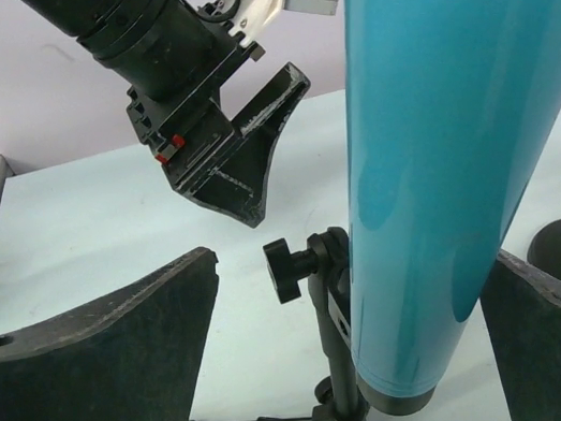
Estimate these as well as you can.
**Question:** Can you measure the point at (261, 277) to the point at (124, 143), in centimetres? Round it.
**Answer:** ~37 centimetres

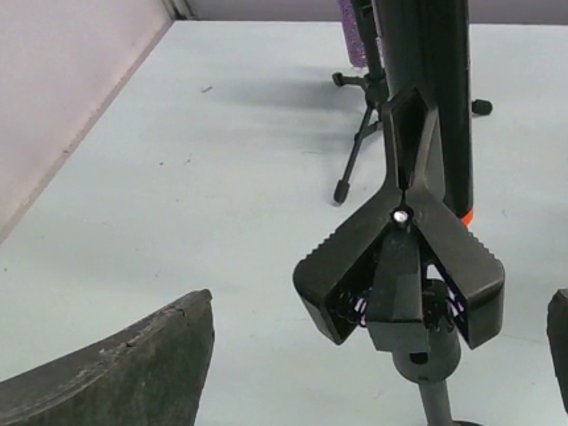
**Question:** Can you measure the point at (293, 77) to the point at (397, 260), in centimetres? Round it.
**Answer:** ~62 centimetres

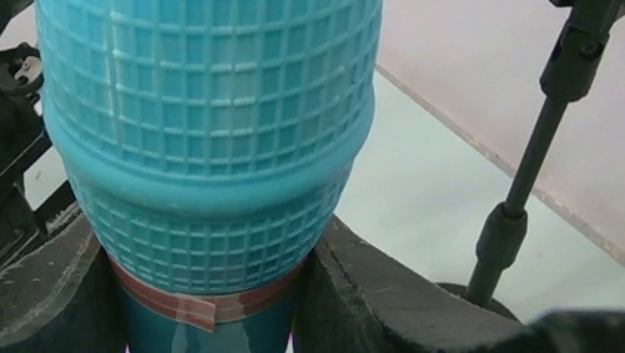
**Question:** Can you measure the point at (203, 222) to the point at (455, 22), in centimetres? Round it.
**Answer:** ~67 centimetres

